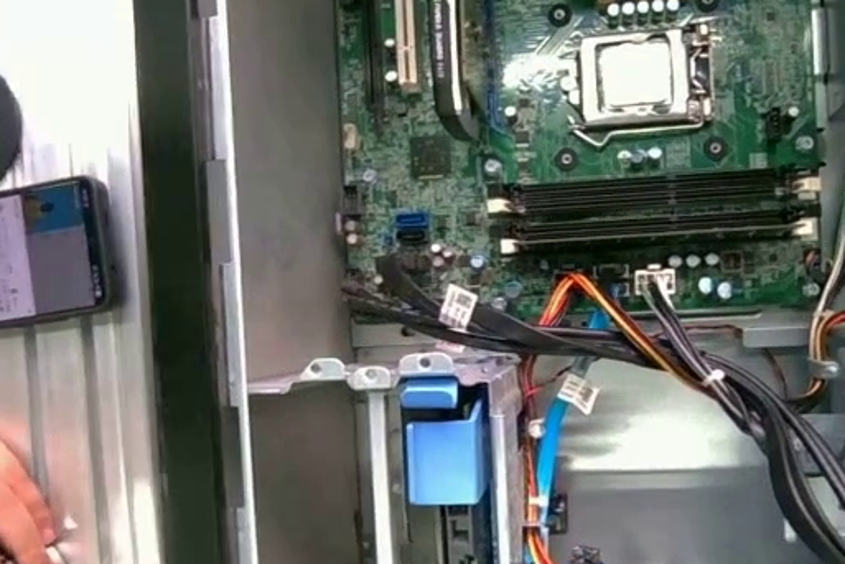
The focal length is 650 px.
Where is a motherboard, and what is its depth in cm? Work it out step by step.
Location: (567, 101)
Endpoints: (343, 125), (817, 125)
Apparent size = 817 - 343 = 474 px
Actual size ≈ 24.2 cm
Distance from the camera = focal length · actual size / apparent size = 650 · 24.2 / 474 = 33.2 cm
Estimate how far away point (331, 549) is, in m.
0.31
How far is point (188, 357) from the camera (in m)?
0.20
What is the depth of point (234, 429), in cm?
20.0
